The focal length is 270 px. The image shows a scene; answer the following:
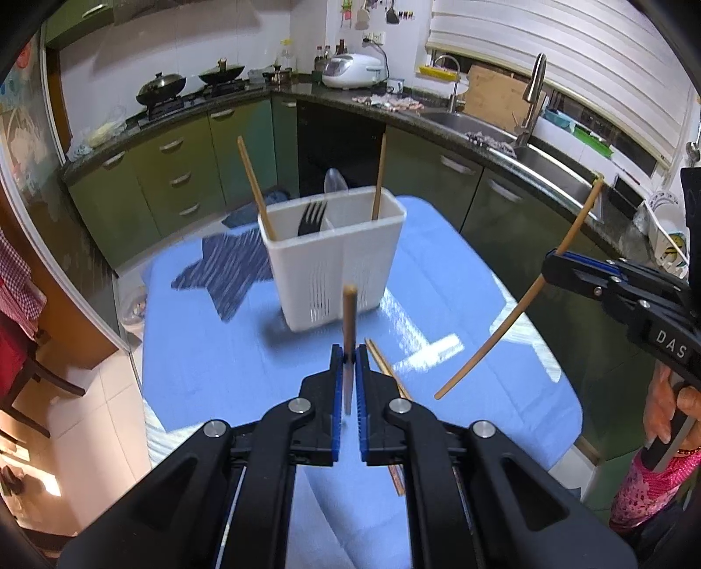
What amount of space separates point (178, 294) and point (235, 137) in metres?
1.332

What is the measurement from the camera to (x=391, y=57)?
1.112 metres

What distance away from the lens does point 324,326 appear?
0.355m

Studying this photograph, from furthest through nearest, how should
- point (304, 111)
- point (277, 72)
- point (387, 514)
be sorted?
point (277, 72)
point (304, 111)
point (387, 514)

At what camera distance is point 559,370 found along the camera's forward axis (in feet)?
1.030

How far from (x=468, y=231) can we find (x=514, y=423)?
71.3 centimetres

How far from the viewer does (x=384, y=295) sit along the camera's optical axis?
394mm

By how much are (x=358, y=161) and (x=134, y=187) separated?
3.910 feet

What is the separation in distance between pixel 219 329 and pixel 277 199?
1584 millimetres

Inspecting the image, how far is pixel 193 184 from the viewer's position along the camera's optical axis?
1.317m

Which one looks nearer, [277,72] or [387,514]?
[387,514]

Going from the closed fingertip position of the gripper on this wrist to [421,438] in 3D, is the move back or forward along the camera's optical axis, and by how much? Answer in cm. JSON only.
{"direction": "back", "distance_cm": 6.6}

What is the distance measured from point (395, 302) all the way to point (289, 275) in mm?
184

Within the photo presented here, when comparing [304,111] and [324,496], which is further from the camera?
[304,111]

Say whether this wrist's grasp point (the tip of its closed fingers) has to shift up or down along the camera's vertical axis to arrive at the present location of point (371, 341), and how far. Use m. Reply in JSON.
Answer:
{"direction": "down", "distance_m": 0.035}

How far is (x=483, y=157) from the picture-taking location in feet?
2.123

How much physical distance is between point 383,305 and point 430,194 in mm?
666

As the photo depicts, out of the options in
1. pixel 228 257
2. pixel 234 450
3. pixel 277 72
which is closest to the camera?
pixel 234 450

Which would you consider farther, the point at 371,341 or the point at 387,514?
the point at 371,341

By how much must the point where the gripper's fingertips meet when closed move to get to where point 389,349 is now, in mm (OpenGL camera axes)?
(54, -46, -208)

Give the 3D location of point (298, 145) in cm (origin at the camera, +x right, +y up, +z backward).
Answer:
(-27.0, 78.2, -132.6)

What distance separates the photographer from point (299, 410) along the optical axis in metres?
0.077

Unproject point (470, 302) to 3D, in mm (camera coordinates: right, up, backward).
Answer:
(194, -23, -394)

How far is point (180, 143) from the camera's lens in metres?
1.085

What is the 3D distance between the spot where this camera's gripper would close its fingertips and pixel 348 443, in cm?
18.7

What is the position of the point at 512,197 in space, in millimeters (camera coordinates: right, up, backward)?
(473, 258, -636)

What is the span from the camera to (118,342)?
0.907 metres
